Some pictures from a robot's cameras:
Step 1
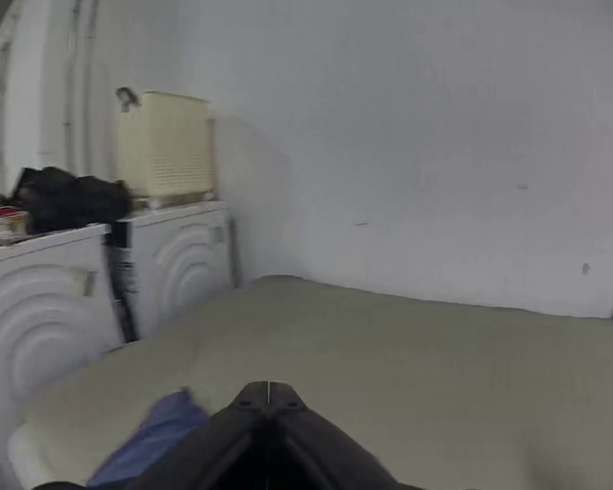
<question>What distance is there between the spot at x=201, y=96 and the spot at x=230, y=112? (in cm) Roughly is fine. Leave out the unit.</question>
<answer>22</answer>
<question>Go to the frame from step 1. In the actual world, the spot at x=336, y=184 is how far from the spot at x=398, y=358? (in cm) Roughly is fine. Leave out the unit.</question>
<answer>76</answer>
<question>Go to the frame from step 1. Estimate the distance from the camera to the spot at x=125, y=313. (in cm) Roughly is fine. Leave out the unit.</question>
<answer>89</answer>
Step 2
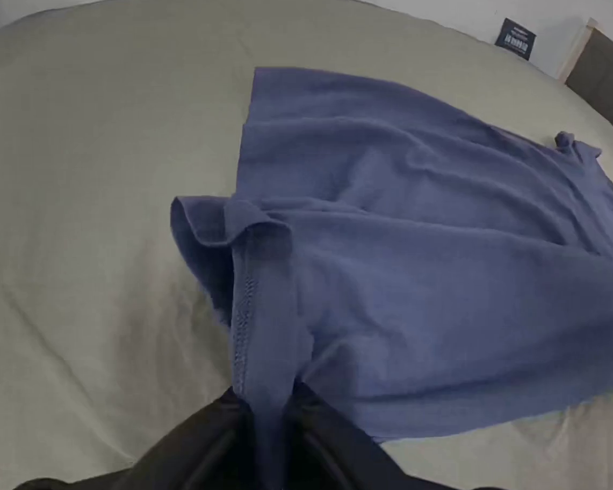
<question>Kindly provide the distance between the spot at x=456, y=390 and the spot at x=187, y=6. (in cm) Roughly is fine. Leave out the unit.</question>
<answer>75</answer>
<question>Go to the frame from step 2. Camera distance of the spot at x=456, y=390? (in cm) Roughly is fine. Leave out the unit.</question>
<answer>17</answer>
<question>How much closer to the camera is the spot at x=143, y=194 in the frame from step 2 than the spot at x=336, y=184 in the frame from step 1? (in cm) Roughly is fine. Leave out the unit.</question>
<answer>106</answer>
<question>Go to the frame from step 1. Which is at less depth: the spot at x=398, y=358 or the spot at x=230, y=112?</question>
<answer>spot at x=398, y=358</answer>
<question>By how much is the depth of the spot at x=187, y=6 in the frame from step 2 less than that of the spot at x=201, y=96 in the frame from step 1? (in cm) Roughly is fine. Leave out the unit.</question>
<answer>93</answer>
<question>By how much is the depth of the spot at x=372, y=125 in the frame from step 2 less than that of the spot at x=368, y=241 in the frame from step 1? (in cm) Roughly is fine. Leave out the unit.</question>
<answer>100</answer>
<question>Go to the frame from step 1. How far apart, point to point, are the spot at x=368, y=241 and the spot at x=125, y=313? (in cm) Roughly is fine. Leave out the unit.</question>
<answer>97</answer>
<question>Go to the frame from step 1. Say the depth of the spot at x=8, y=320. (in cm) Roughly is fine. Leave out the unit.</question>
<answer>47</answer>
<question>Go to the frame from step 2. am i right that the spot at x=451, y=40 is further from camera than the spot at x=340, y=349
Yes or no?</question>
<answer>yes</answer>
